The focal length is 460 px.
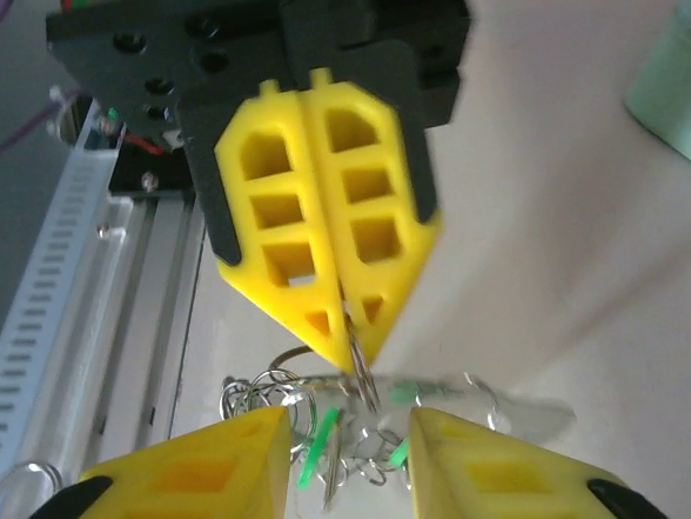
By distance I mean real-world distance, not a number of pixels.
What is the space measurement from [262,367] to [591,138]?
12.40 inches

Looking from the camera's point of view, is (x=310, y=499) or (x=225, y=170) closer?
(x=225, y=170)

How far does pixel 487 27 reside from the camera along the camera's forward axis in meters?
0.454

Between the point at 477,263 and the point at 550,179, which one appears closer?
the point at 477,263

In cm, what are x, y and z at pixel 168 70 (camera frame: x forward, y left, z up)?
(11.1, 4.3, 4.6)

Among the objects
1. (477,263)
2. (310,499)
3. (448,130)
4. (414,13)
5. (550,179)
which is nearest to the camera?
(414,13)

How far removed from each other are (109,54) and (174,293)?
0.785 feet

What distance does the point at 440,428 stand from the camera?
80 millimetres

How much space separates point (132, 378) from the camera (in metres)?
0.294

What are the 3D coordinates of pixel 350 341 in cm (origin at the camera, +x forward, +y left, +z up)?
(10.3, -0.1, -1.8)

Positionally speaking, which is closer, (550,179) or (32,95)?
(550,179)

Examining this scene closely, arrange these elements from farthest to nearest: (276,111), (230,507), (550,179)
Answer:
(550,179), (276,111), (230,507)

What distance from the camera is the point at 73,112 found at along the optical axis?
1.379 feet

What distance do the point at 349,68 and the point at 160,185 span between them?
29.8 centimetres

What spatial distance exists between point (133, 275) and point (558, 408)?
0.971ft

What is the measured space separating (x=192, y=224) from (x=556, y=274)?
26.7cm

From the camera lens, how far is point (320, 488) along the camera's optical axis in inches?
10.09

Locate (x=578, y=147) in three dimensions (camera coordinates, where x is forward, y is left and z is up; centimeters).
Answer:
(37.1, -18.8, 9.0)

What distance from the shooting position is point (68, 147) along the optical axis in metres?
0.399

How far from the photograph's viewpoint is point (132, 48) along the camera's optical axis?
0.106 m

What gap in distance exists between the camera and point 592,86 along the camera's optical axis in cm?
40.5

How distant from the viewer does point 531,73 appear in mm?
418
